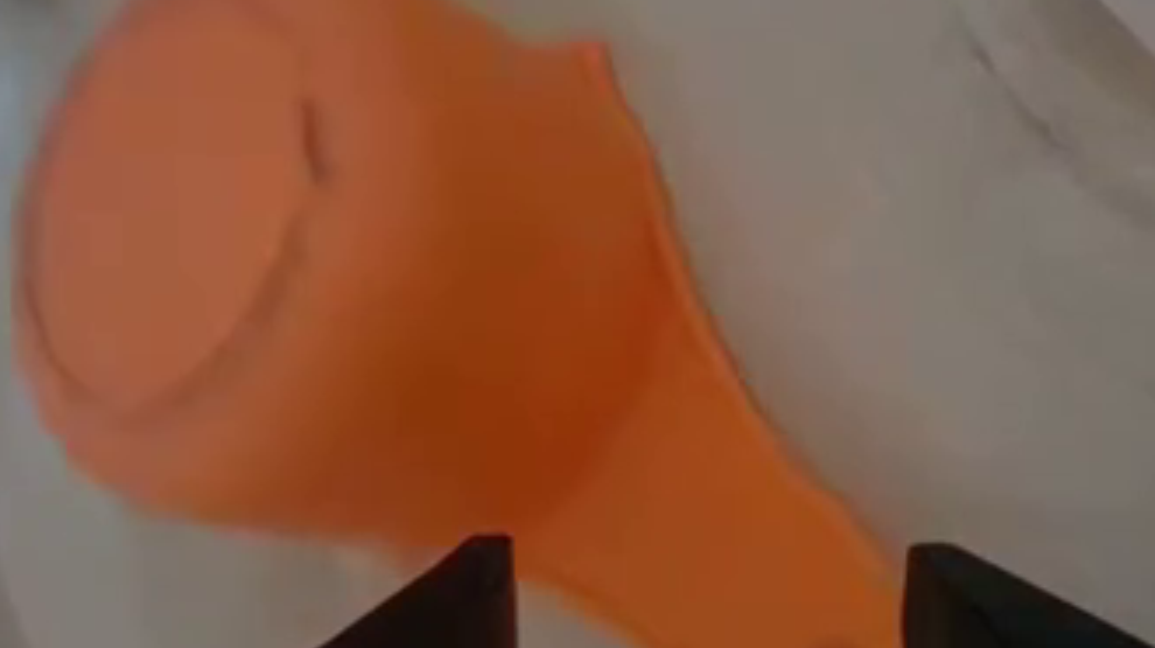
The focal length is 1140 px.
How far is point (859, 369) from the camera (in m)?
0.141
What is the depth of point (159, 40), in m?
0.135
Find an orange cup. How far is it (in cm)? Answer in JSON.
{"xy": [365, 327], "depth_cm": 11.9}
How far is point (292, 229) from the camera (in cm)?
12.0
